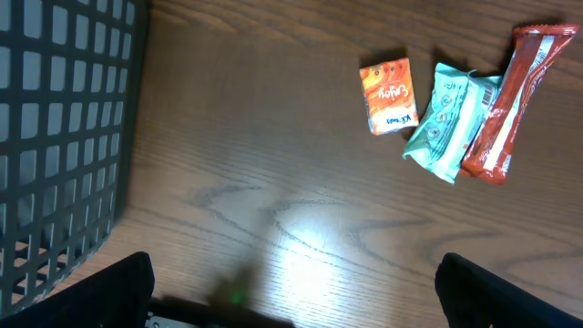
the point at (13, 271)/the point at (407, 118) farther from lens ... The point at (407, 118).
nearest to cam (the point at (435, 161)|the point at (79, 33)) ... The point at (79, 33).
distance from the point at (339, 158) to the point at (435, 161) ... 0.111 m.
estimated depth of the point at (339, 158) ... 0.368 m.
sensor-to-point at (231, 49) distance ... 0.355 m.
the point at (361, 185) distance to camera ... 0.372 m.
